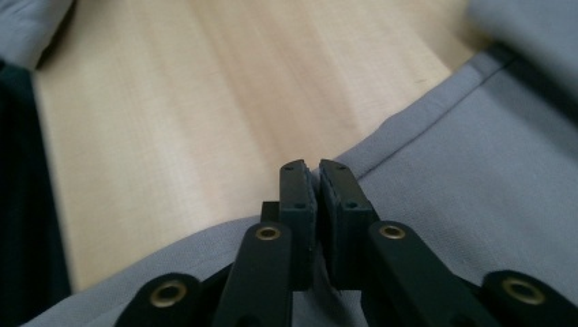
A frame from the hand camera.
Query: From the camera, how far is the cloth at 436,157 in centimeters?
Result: 14.0 centimeters
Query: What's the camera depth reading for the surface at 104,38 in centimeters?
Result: 17.5 centimeters
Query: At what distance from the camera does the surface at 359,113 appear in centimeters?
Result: 16.0 centimeters
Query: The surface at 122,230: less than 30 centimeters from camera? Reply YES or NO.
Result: YES
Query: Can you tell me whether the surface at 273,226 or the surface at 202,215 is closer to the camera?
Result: the surface at 273,226
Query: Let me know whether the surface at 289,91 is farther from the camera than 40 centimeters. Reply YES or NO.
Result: NO
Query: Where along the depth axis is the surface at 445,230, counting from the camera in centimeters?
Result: 12.0 centimeters
